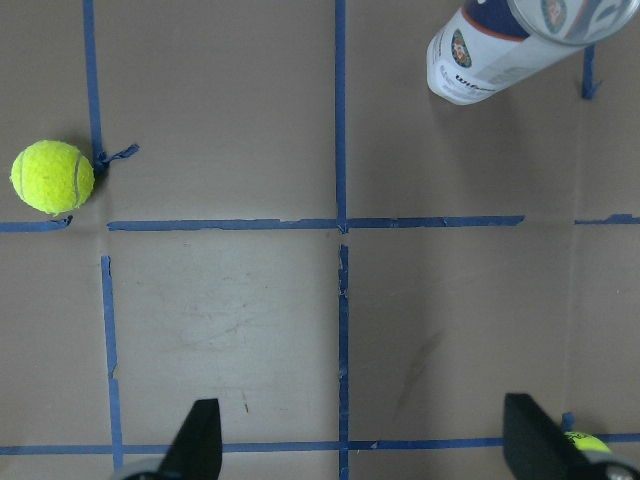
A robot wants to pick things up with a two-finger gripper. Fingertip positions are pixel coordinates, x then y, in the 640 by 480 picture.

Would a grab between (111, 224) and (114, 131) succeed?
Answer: No

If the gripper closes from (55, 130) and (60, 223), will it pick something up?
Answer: Yes

